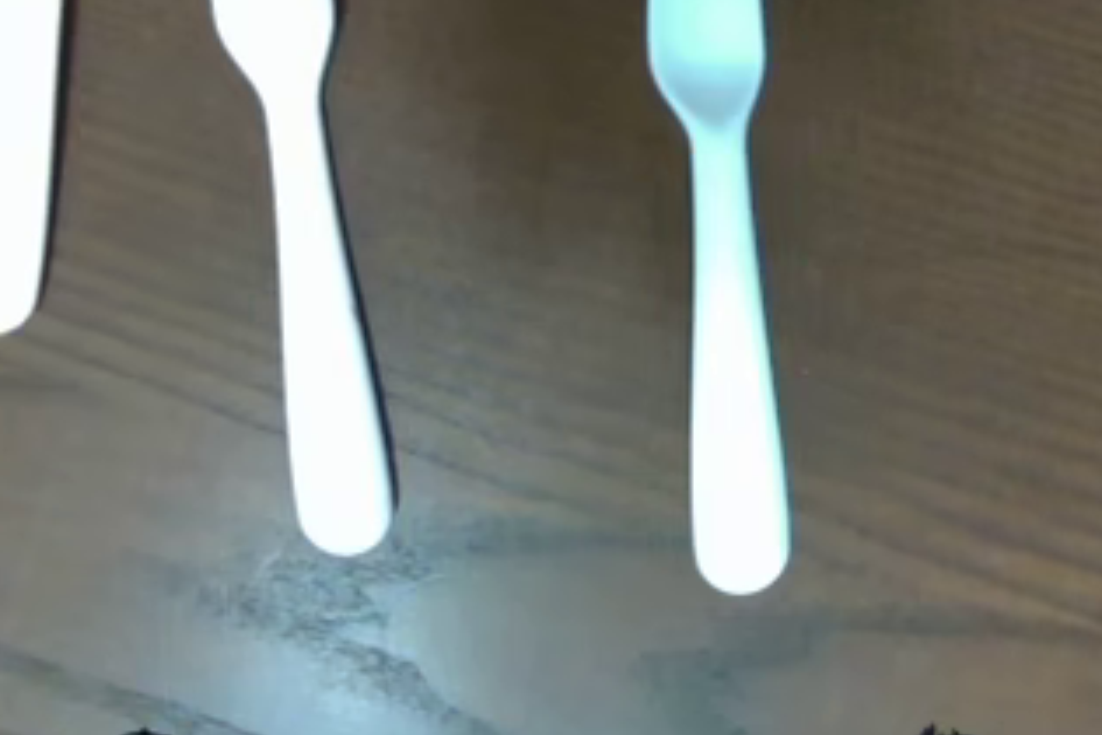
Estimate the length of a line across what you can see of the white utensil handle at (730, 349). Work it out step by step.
Physical size ≈ 10.5 cm
Edges: (718, 133), (745, 591)
Apparent size = sqrt((745 - 718)^2 + (591 - 133)^2) = 459 px
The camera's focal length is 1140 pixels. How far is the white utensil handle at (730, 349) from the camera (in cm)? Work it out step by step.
Depth = focal length * physical size / apparent size = 1140 * 10.5 / 459 = 26.1 cm
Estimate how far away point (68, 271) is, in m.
0.256
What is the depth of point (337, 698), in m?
0.270
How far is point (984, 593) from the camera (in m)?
0.269
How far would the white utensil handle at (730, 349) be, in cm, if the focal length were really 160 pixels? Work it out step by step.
Depth = focal length * physical size / apparent size = 160 * 10.5 / 459 = 3.7 cm
